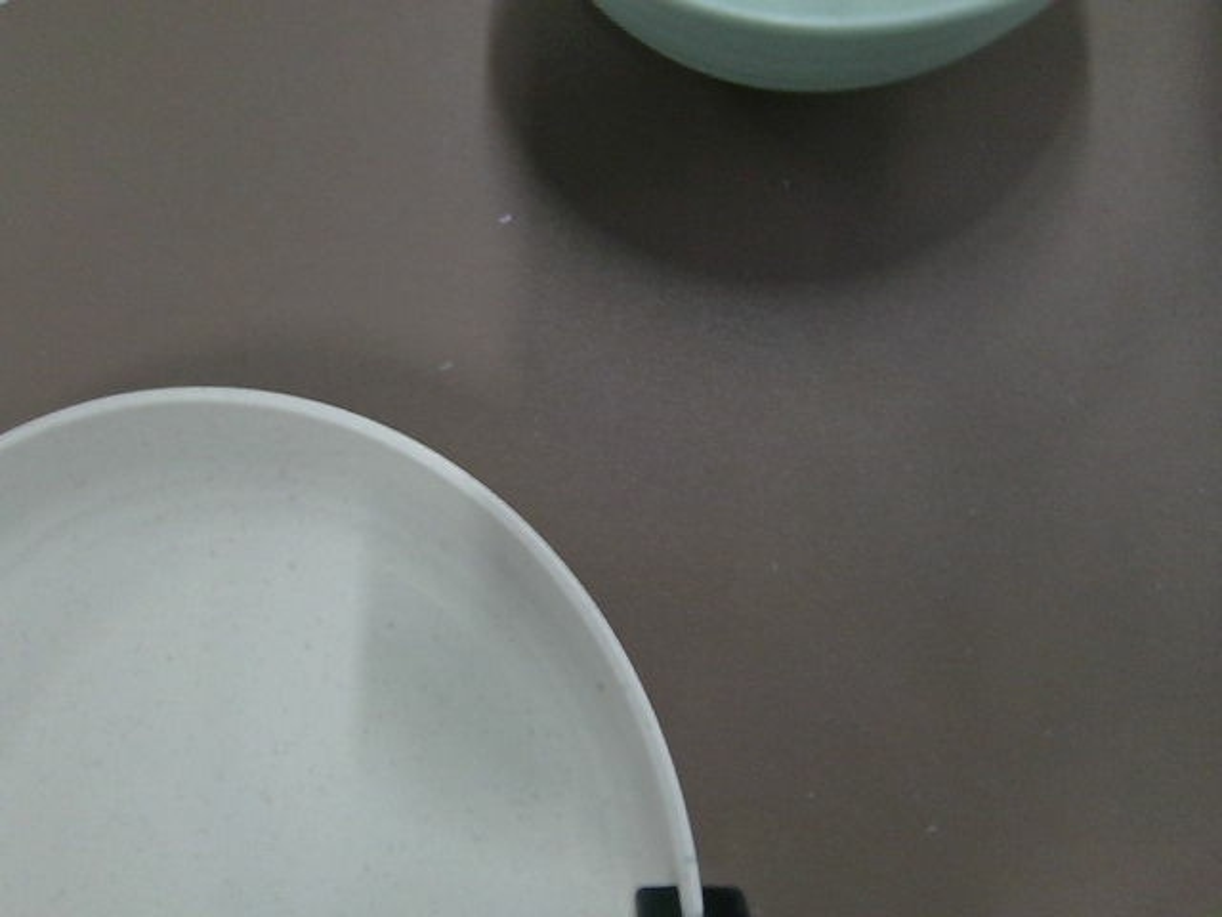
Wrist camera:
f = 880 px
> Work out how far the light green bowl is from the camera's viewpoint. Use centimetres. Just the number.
15.1
